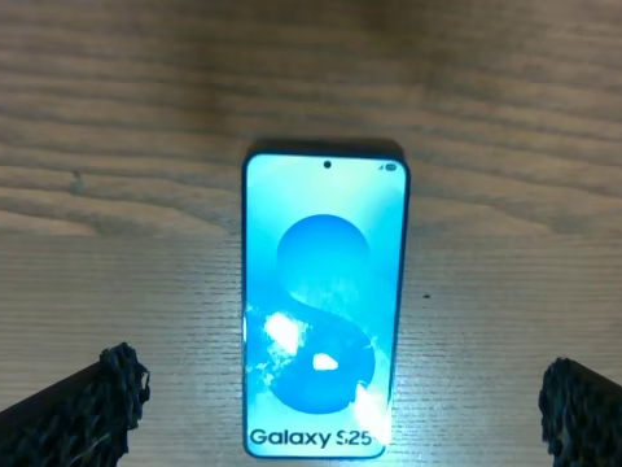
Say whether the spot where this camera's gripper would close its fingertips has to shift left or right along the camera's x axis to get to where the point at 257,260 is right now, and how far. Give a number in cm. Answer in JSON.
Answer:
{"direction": "left", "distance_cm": 3.1}

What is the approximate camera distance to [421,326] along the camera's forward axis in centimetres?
21.4

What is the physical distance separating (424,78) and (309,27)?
0.06 metres

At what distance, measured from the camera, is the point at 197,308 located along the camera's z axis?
21.2 cm

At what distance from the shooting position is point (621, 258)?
0.20m

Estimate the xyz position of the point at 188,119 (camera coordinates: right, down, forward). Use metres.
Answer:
(-0.054, -0.051, 0.193)

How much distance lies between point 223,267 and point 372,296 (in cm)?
7.3

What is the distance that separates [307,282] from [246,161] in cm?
6.2

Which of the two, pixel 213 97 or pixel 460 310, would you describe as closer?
pixel 213 97

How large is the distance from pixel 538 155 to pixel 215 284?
0.17m

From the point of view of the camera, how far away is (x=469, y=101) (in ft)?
0.62

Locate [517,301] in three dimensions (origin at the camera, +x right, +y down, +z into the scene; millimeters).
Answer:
(107, 35, 210)

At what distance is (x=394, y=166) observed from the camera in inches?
7.40

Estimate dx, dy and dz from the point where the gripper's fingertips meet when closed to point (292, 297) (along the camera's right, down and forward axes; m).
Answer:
(-0.015, -0.003, 0.106)

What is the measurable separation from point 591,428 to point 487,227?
5.41 inches

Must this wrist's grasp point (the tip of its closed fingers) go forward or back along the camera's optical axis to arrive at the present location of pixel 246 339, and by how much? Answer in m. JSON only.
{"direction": "forward", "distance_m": 0.111}

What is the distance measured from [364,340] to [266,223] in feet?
0.24

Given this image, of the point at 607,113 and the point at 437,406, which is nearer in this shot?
the point at 607,113

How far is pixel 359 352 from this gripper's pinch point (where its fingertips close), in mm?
116

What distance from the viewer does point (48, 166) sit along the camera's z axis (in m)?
0.20

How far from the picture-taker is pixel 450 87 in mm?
189

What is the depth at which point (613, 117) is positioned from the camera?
191 millimetres

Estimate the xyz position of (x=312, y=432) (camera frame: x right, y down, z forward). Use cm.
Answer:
(0.1, 10.2, 21.6)

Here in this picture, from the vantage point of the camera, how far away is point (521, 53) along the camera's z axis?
185 millimetres

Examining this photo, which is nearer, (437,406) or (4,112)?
(4,112)
